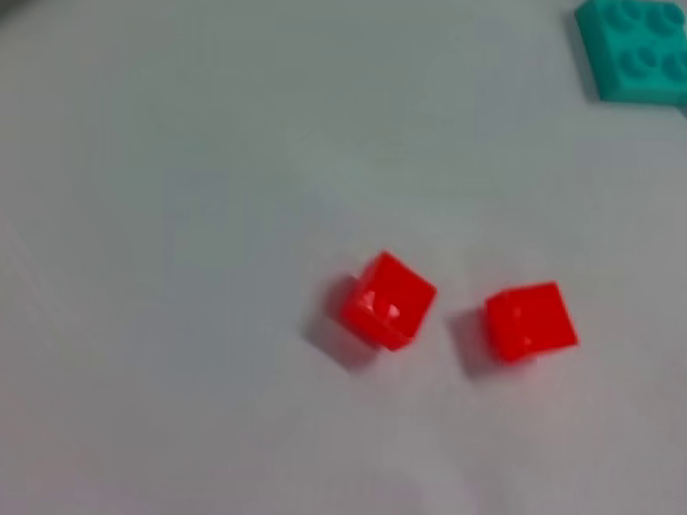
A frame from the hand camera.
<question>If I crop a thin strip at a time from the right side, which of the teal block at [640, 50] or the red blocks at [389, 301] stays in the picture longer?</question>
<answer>the red blocks</answer>
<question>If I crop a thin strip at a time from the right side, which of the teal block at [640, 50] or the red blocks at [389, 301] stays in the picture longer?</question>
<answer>the red blocks</answer>
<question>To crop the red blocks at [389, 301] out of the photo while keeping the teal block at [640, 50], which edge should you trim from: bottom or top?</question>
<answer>bottom</answer>
